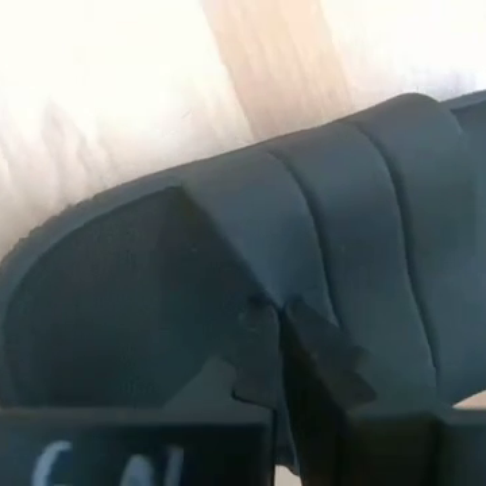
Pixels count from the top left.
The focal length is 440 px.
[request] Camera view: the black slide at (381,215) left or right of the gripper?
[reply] Going by the photo, right.
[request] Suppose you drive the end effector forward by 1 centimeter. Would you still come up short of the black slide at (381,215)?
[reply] Yes
